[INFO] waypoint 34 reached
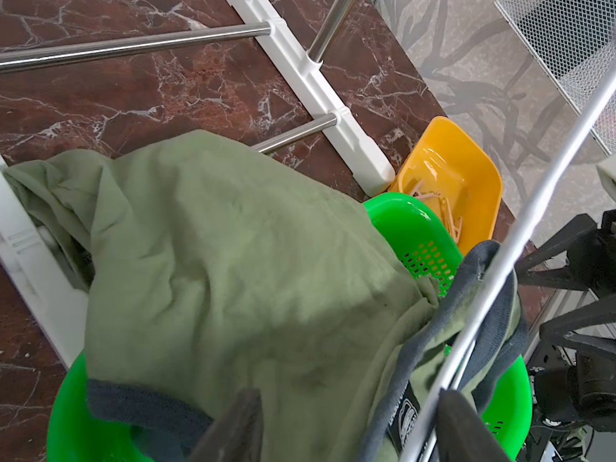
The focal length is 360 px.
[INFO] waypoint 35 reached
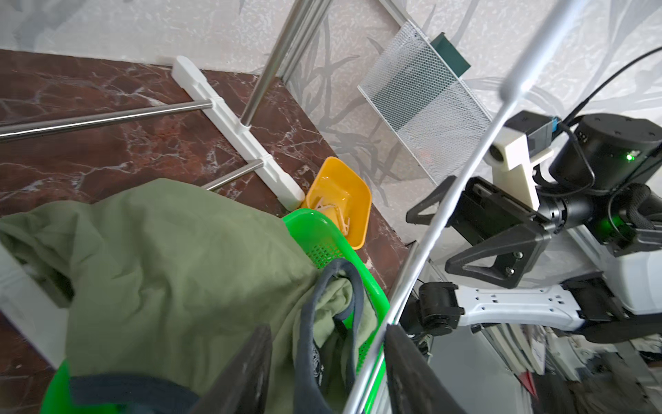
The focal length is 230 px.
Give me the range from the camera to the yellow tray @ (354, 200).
26.2 inches.
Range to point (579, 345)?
38.7 inches.
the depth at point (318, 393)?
2.5 inches.
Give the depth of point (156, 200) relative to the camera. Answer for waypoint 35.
11.5 inches.
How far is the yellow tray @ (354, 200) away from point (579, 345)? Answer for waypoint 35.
46.8 inches.
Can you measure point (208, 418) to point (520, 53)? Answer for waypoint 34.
29.2 inches.
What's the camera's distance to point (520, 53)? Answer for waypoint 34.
24.5 inches.
